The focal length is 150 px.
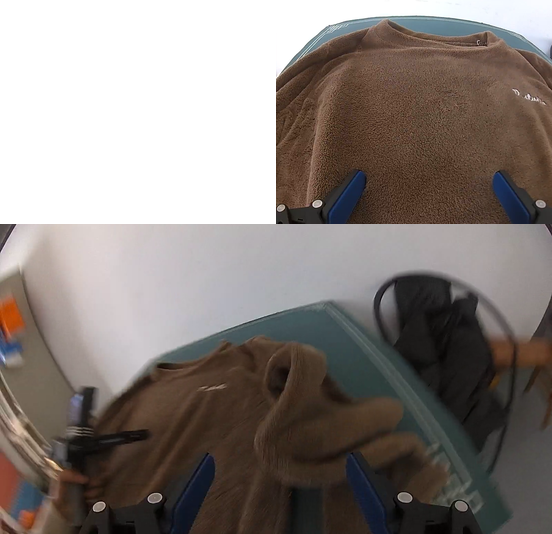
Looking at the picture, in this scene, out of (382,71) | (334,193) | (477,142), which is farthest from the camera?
(382,71)

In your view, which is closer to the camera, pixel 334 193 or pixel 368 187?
pixel 334 193

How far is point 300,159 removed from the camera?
10.9 centimetres

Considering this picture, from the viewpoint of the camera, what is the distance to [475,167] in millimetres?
109

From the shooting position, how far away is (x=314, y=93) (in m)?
0.166

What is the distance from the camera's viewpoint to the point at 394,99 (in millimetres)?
155

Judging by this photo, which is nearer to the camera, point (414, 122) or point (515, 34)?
point (414, 122)

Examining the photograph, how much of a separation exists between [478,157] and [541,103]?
0.155 metres

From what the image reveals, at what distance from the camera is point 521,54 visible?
0.242 m

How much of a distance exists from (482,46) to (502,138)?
198 mm

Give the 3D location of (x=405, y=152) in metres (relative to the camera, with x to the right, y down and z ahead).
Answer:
(-0.007, 0.032, 0.117)

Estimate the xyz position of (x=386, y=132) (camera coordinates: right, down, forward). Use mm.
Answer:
(-23, 17, 129)

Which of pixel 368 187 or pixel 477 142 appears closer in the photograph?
pixel 368 187

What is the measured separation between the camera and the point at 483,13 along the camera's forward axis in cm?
47.5

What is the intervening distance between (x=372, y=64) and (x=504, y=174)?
196 millimetres

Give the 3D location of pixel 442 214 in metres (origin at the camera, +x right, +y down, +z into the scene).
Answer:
(0.018, 0.069, 0.085)

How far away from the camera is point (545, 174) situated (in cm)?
9.8

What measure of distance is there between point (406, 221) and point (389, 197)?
21 millimetres

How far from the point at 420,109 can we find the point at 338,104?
0.270ft

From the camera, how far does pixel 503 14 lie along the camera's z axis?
46.3 centimetres

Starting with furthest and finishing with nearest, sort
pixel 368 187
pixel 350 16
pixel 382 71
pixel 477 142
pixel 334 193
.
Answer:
pixel 350 16 > pixel 382 71 > pixel 477 142 > pixel 368 187 > pixel 334 193

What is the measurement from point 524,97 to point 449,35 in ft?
0.815

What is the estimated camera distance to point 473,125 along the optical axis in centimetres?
13.7
